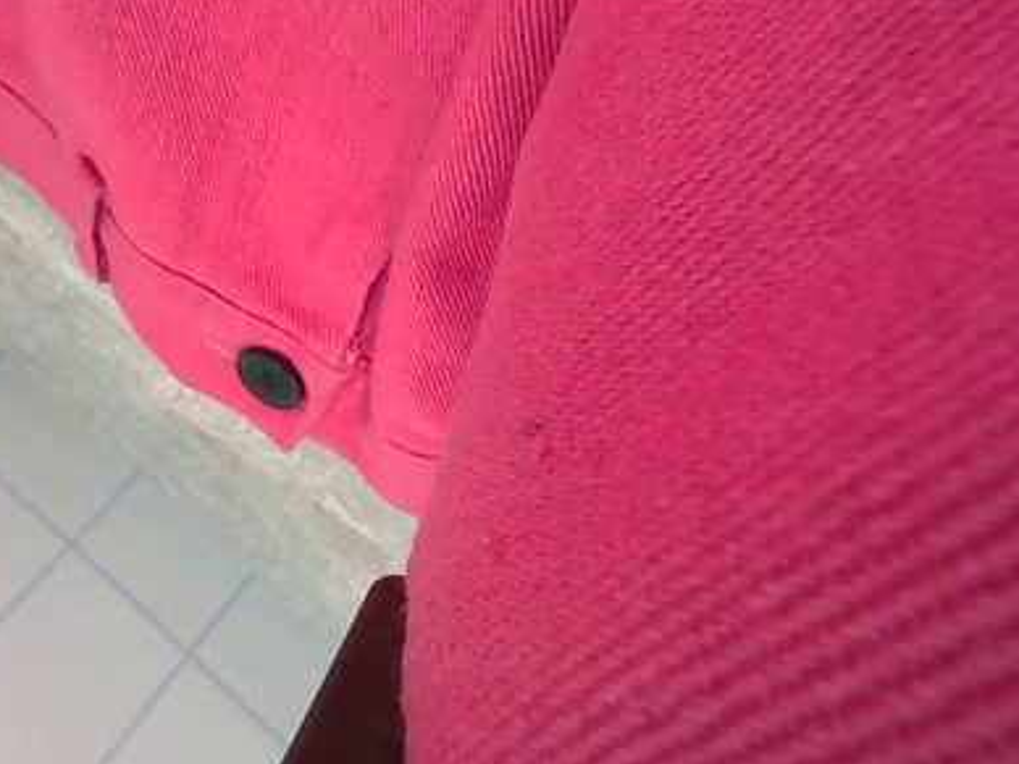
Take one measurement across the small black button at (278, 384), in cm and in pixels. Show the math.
Real size ≈ 2.0 cm
Edges: (244, 351), (298, 404)
Apparent size = sqrt((298 - 244)^2 + (404 - 351)^2) = 76 px
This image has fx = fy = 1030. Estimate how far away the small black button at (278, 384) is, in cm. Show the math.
Depth = focal length * real size / apparent size = 1030 * 2.0 / 76 = 27.1 cm
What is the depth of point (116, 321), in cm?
34.5
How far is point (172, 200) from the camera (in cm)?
24.7
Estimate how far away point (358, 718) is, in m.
0.066
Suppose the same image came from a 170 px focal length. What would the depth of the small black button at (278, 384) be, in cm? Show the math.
Depth = focal length * real size / apparent size = 170 * 2.0 / 76 = 4.5 cm
